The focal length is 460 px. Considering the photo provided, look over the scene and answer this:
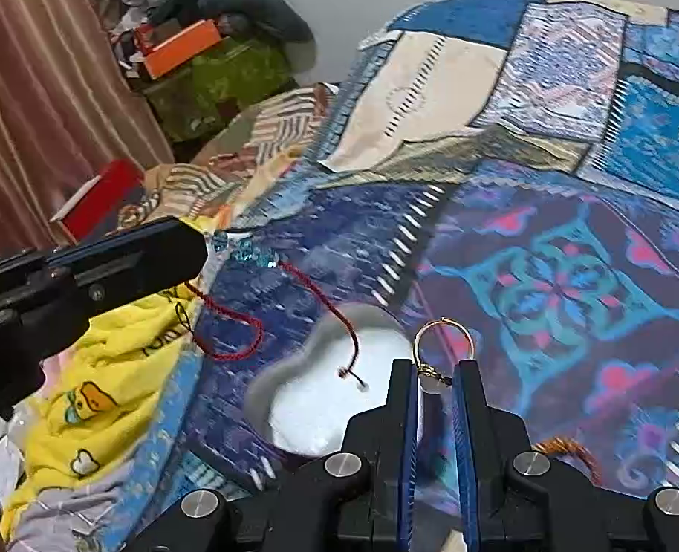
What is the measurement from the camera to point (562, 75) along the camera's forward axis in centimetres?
52.2

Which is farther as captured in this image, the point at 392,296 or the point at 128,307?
the point at 128,307

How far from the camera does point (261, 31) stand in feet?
5.18

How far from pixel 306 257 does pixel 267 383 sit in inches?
4.56

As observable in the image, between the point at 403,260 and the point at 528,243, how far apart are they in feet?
0.28

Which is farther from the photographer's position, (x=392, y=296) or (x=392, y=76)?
(x=392, y=76)

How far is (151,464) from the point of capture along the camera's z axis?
0.32 metres

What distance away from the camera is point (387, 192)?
358 mm

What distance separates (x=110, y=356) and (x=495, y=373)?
46.6cm

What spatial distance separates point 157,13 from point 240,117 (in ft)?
2.21

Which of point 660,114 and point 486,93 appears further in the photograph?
point 486,93

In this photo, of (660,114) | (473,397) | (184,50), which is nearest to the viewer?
(473,397)

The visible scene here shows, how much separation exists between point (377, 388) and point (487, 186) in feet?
0.57

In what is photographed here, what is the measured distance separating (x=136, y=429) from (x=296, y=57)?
168.6cm

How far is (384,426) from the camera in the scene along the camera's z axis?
3.63 inches

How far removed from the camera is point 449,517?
0.20 m

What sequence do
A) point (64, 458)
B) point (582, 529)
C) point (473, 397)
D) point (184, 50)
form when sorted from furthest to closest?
point (184, 50) > point (64, 458) > point (473, 397) > point (582, 529)

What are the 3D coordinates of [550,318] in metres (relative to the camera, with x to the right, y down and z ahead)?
(0.114, 0.024, 0.232)

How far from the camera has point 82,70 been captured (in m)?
1.56

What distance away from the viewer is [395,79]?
0.61 metres

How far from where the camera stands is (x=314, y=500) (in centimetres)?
7.2

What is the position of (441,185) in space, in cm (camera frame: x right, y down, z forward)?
(7.7, -6.9, 33.9)

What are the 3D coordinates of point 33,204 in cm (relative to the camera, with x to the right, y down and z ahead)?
(-124.5, -26.3, 152.3)
